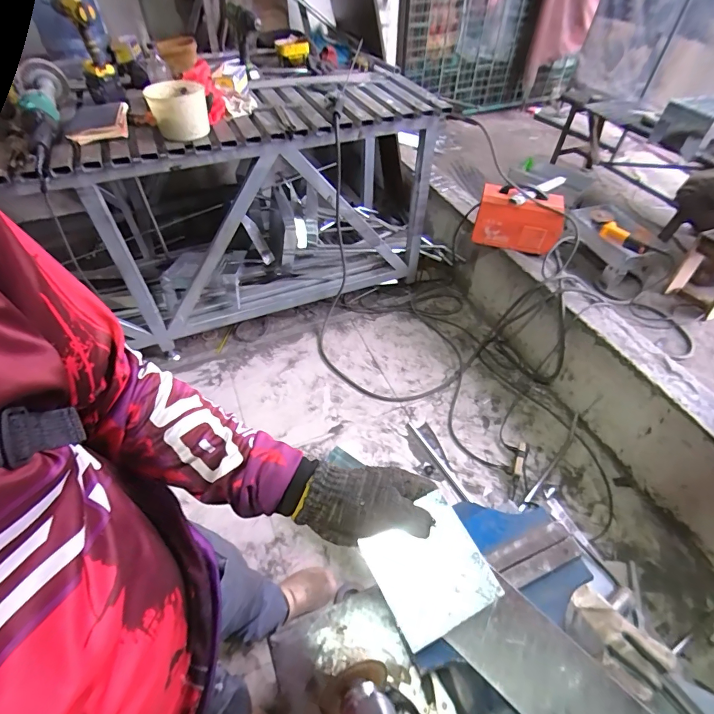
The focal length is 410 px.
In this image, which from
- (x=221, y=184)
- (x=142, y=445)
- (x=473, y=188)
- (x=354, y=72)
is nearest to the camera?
(x=142, y=445)

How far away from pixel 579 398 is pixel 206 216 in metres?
1.94

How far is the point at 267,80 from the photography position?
4.956ft

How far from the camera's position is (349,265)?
1917mm

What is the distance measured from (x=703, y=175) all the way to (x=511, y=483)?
1.34 m

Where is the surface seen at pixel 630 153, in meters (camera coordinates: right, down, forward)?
(1.527, -1.136, 2.267)

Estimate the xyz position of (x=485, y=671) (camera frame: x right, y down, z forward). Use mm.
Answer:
(146, 357, 462)

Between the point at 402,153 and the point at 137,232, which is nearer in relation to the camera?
the point at 137,232

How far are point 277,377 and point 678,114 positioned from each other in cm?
189.9

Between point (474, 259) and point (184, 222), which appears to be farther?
point (184, 222)

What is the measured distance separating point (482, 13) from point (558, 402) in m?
2.11

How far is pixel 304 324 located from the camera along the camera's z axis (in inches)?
75.07

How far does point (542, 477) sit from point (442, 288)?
40.17 inches

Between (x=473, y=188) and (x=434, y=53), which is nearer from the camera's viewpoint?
(x=473, y=188)

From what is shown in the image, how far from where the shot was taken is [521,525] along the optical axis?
22.09 inches

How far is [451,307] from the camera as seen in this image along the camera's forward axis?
1965mm

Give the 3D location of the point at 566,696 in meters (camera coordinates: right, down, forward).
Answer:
(0.238, 0.386, 0.462)

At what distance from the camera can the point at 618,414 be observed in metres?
1.38

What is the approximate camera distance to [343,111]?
4.491ft

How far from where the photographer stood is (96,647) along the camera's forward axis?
23.6 cm

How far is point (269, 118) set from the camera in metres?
1.31

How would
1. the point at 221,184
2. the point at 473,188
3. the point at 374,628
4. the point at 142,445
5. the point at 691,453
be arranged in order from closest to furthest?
the point at 142,445, the point at 374,628, the point at 691,453, the point at 473,188, the point at 221,184

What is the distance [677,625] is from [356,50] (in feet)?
7.30
